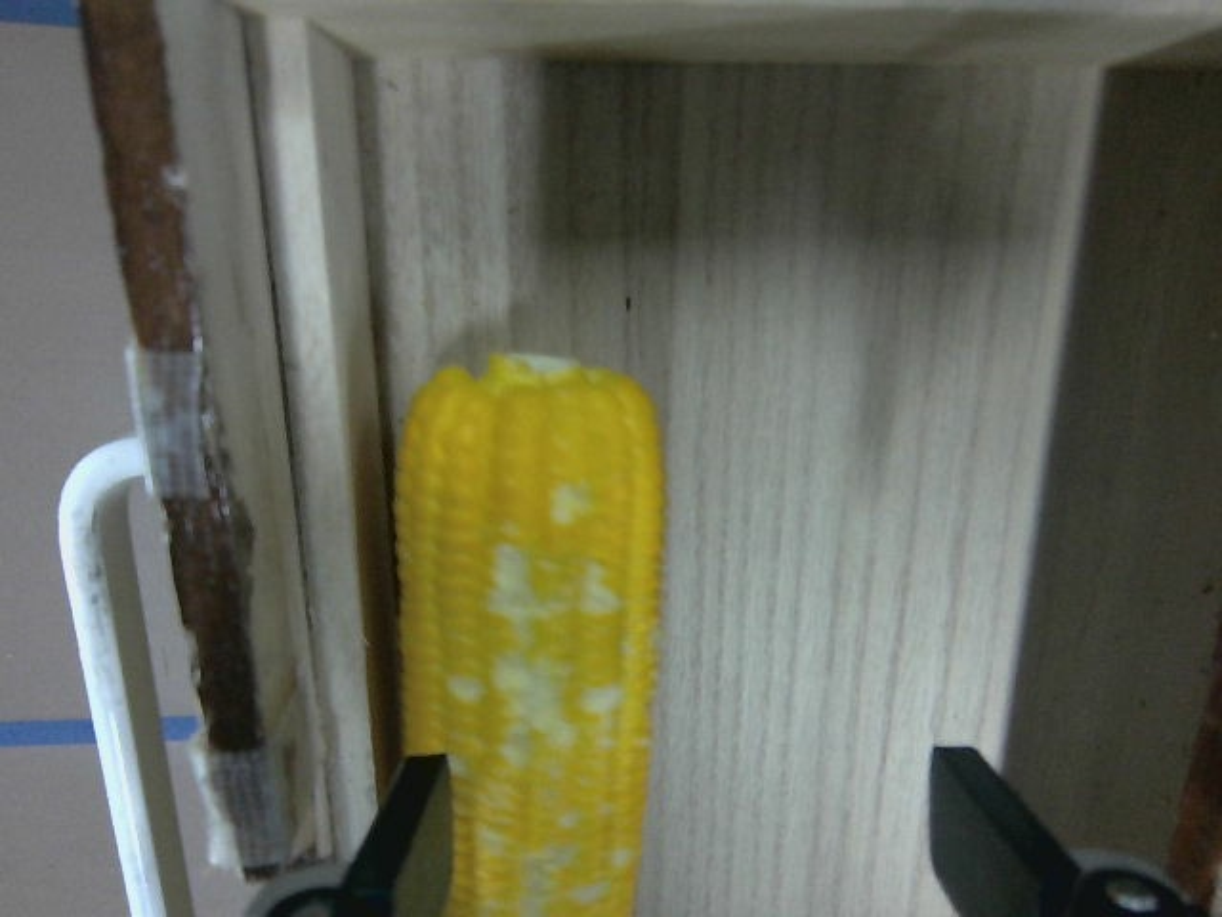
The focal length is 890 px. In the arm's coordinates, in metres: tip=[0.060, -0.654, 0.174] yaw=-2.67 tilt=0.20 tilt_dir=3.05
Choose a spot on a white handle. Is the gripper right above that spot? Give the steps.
White handle: at (96, 530)
Where the gripper would land: (664, 732)
Error right in the image ≈ -0.103 m
Error up in the image ≈ 0.047 m
Image right, in the arm's axes = (cos(yaw), sin(yaw)) = (cos(-2.67), sin(-2.67)) = (-0.891, -0.454)
Image up, in the arm's axes = (-sin(yaw), cos(yaw)) = (0.454, -0.891)
Move = error right × image right + error up × image up = -0.103 × (-0.891, -0.454) + 0.047 × (0.454, -0.891) = (0.113, 0.005) m
Target = tip + move = (0.060, -0.654) + (0.113, 0.005) = (0.173, -0.649) m
Distance to move = √(0.113² + 0.005²) = 0.113 m
Lined up (within 0.02 m)? 0.113 ≥ 0.02, so no
